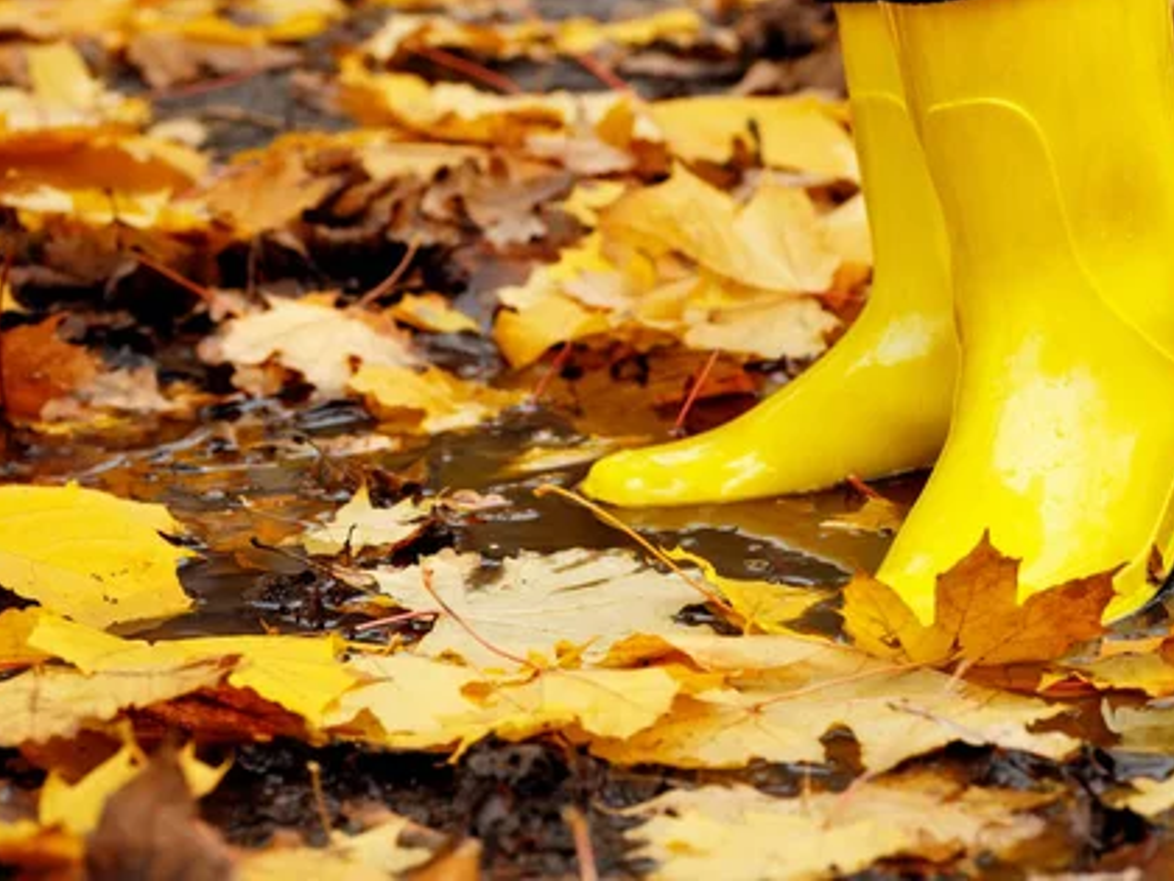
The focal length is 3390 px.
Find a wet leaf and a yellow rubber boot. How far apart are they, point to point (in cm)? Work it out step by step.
Wet leaf: at (535, 602), depth ≈ 137.8 cm
Yellow rubber boot: at (1063, 286), depth ≈ 137.4 cm
Gap in the image plane ≈ 25.0 cm
Depth gap = 137.8 - 137.4 = 0.4 cm
Distance = √(gap in the image plane² + depth gap²) = √(25.0² + 0.4²) = 25.0 cm
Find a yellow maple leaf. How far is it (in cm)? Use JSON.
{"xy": [825, 700], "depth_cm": 124.8}
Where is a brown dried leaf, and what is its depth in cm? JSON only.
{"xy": [20, 364], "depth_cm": 167.2}
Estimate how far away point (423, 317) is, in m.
1.799
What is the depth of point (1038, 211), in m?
1.365
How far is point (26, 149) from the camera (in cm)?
198.5
